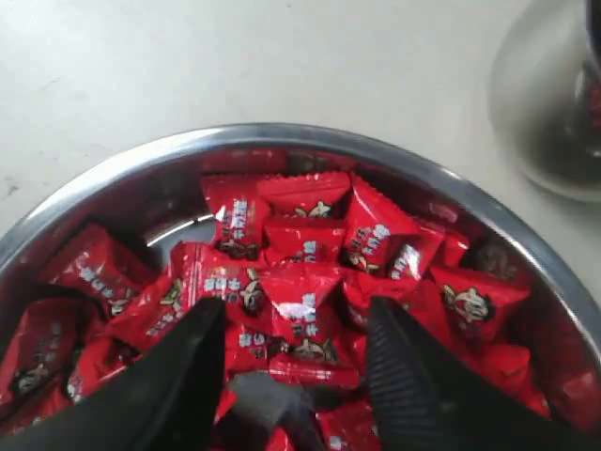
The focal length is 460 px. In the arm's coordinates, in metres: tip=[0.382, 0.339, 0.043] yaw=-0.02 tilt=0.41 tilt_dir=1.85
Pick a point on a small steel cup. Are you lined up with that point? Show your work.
Small steel cup: at (549, 123)
Spot straight below the gripper: (307, 307)
Gap right in the image ≈ 0.068 m
Gap up in the image ≈ 0.055 m
Image right, in the arm's axes = (cos(yaw), sin(yaw)) = (cos(-0.02), sin(-0.02)) = (1.000, -0.020)
Image up, in the arm's axes = (-sin(yaw), cos(yaw)) = (0.020, 1.000)
Move = gap right × image right + gap up × image up = 0.068 × (1.000, -0.020) + 0.055 × (0.020, 1.000) = (0.069, 0.054) m
Target = tip + move = (0.382, 0.339) + (0.069, 0.054) = (0.451, 0.393) m
Length of the move = √(0.069² + 0.054²) = 0.088 m
Lined up (within 0.02 m)? 0.088 ≥ 0.02, so no
